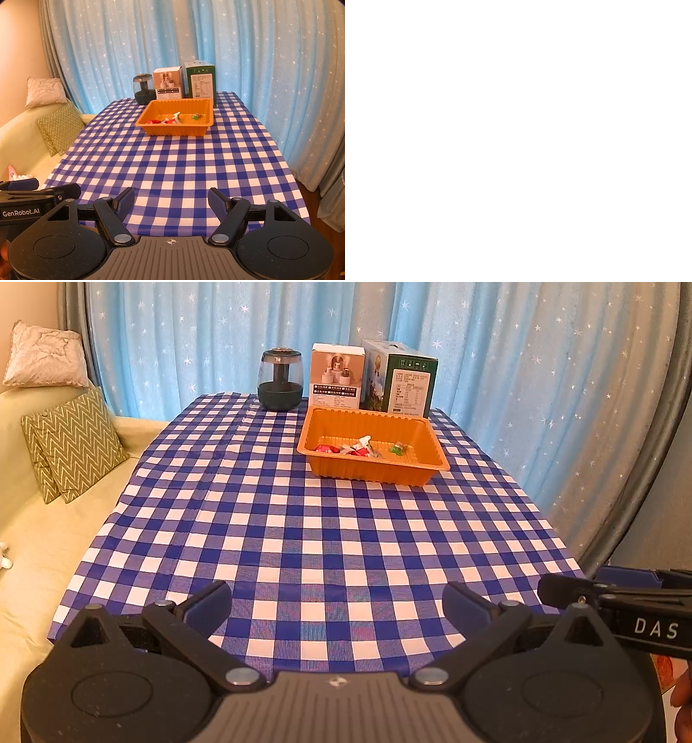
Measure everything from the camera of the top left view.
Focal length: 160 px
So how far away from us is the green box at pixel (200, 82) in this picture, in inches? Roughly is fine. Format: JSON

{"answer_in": 27}

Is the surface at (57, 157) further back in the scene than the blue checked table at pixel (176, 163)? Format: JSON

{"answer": true}

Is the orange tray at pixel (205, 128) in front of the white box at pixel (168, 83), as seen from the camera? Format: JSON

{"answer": true}

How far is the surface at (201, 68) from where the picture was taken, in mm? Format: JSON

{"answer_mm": 662}

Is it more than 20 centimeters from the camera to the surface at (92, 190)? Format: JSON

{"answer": true}

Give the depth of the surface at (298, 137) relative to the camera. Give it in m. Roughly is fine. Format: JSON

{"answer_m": 0.97}

